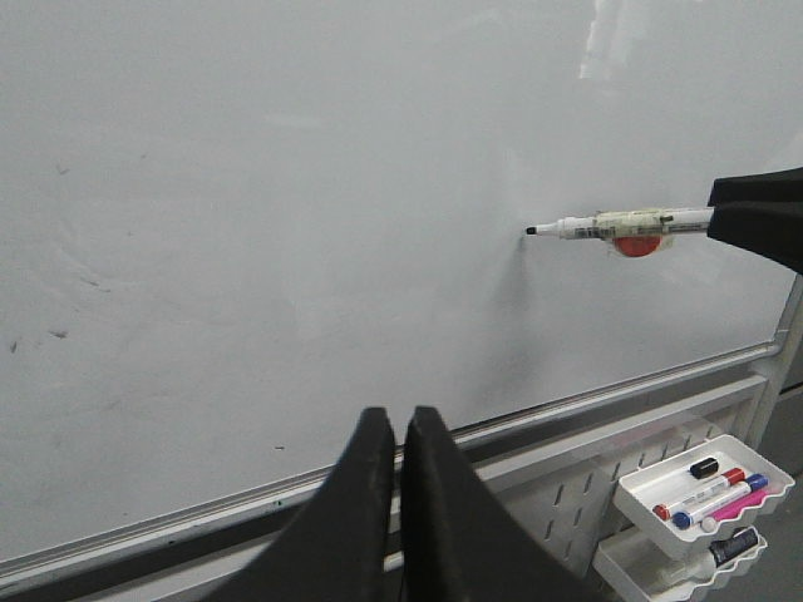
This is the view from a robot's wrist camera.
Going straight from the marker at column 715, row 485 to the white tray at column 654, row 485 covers 7.0 cm.
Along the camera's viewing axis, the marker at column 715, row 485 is 65.6 cm out.
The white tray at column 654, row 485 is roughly 10.2 cm across.
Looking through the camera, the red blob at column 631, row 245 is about 37.2 cm away.
